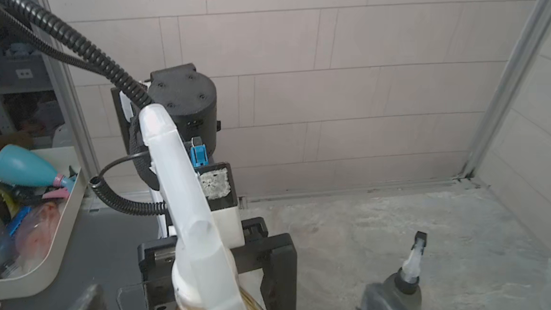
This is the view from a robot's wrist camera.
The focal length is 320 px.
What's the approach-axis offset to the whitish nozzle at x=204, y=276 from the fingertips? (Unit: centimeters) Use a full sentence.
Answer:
Ignoring sideways offset, the whitish nozzle at x=204, y=276 is ahead of the fingertips along the approach axis by 1.9 centimetres.
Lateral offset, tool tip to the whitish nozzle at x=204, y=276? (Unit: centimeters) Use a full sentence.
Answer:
The left/right displacement of the whitish nozzle at x=204, y=276 relative to the tool tip is 1.1 centimetres left.
